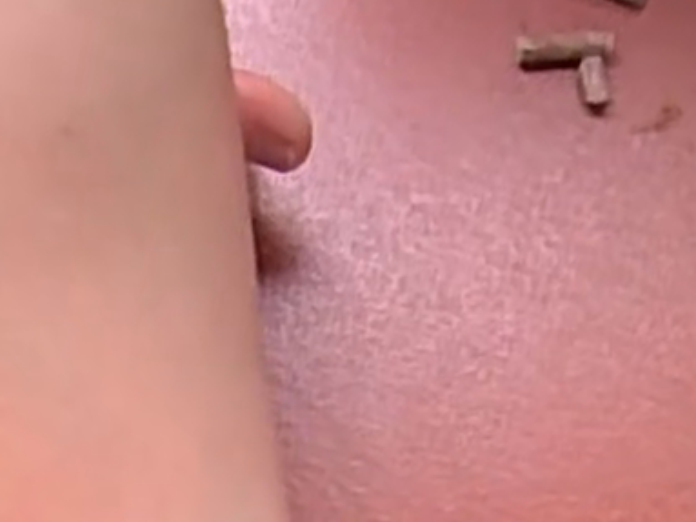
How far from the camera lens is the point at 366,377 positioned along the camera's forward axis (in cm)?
40.7

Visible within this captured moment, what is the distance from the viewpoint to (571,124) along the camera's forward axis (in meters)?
0.45

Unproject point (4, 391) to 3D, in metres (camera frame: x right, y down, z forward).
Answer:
(-0.069, 0.026, 0.281)

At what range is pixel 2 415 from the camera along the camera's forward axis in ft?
0.93

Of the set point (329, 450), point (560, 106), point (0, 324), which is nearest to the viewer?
point (0, 324)

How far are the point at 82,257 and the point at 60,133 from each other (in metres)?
0.03

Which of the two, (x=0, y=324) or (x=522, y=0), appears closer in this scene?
(x=0, y=324)

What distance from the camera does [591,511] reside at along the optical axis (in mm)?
394

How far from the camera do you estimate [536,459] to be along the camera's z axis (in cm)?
40.0

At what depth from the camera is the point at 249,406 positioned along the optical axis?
1.058 ft

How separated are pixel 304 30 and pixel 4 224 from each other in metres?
0.20

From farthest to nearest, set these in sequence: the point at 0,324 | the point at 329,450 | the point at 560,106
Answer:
the point at 560,106 > the point at 329,450 > the point at 0,324

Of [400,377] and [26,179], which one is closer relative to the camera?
[26,179]

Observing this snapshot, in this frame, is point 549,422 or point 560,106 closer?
point 549,422

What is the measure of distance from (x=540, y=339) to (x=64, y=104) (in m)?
0.18

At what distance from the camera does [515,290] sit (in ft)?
1.38

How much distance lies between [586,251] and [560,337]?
29 mm

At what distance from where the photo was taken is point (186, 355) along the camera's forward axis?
0.30 m

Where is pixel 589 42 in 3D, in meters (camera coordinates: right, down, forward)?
(0.076, -0.069, 0.456)

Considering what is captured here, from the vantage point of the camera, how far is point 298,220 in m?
0.43

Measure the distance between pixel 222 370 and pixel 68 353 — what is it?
0.04 m

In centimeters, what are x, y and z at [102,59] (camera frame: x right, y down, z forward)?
(-5.1, -4.2, 29.0)

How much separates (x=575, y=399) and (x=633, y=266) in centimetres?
4.7
